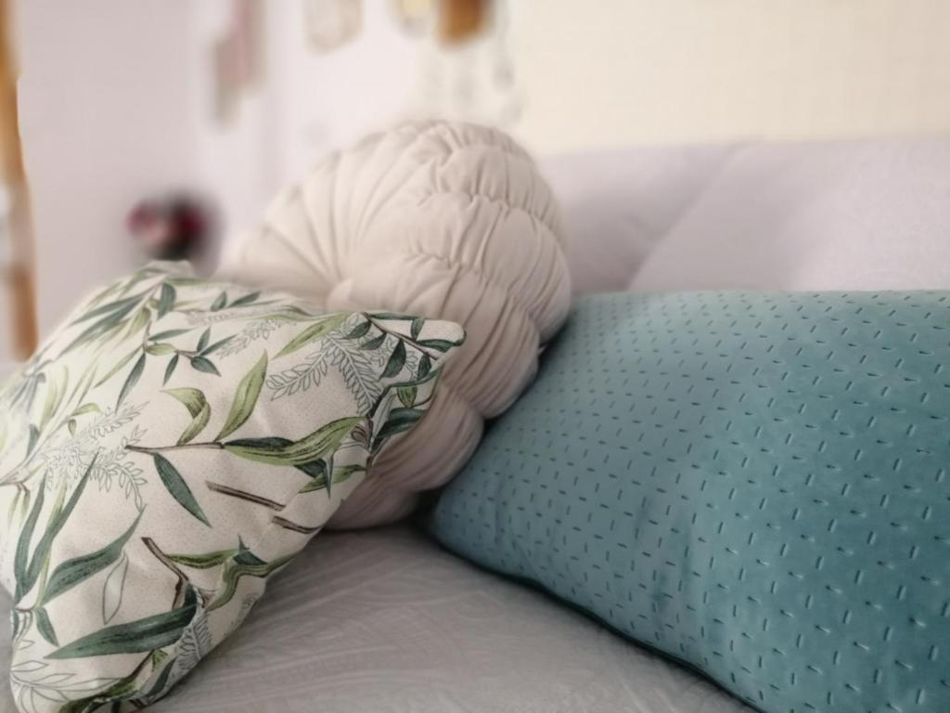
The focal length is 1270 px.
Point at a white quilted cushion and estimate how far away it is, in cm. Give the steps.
Position in the image: (430, 267)
Endpoints: (404, 124), (455, 470)
Size in pixels = √((455 − 404)² + (470 − 124)²) = 350 px
Real size ≈ 33.0 cm
Depth = focal length × real size ÷ size in pixels = 1270 × 33.0 ÷ 350 = 119.7 cm
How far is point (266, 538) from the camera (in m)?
0.986
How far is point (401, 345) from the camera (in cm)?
104.0
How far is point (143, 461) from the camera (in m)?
0.980
